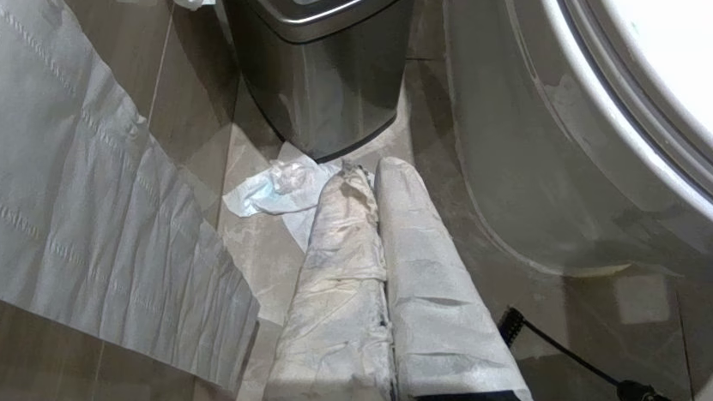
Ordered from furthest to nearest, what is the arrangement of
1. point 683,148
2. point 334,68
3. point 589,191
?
point 334,68, point 589,191, point 683,148

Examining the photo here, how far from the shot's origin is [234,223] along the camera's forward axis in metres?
0.790

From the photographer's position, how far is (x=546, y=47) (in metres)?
0.406

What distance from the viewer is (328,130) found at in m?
0.764

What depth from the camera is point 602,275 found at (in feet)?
2.372

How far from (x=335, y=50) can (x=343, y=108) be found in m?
0.111

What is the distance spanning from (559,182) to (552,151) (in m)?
0.043

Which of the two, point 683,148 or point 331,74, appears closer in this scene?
point 683,148

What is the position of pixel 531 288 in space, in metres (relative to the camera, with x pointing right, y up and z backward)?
(0.223, -0.114, -0.730)

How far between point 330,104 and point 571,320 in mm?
402

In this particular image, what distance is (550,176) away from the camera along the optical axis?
20.91 inches

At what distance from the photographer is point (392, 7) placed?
623mm

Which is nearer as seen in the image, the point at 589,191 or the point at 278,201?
the point at 589,191

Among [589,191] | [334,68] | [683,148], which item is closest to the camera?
[683,148]

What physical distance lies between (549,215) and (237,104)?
50.7 cm

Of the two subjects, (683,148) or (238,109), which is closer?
(683,148)

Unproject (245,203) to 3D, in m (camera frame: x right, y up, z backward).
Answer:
(-0.160, -0.006, -0.799)

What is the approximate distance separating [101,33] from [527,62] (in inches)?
13.83

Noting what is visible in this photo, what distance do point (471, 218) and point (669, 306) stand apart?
0.260 metres

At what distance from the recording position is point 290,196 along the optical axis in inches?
31.29

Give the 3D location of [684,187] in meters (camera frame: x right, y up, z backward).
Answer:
(0.191, 0.007, -0.338)

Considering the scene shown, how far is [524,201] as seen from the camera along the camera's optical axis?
63.9 cm

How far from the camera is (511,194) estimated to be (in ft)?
2.149
